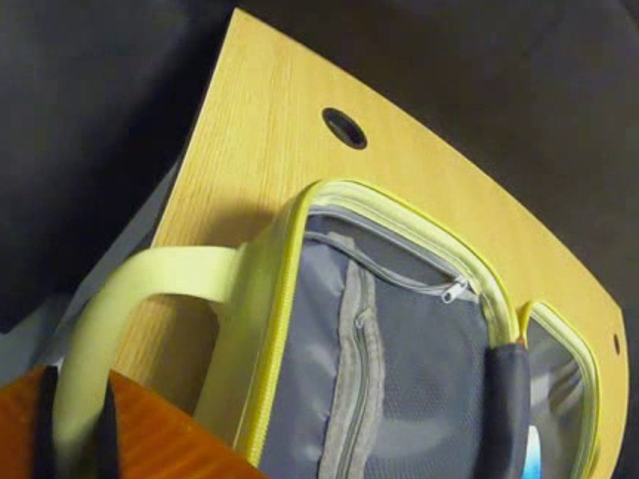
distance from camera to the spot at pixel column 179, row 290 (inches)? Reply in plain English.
The range from the camera to the spot at pixel column 179, row 290 is 7.2in.
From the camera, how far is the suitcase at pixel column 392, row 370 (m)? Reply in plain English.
Measured from the camera, the suitcase at pixel column 392, row 370 is 0.265m away.
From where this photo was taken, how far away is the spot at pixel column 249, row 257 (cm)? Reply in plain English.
The distance between the lens and the spot at pixel column 249, row 257 is 20.4cm.
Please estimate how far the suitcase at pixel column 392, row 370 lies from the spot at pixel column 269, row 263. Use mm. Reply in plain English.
The distance of the suitcase at pixel column 392, row 370 from the spot at pixel column 269, row 263 is about 126mm.
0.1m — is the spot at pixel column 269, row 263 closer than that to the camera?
no
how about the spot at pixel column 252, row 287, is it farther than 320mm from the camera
no
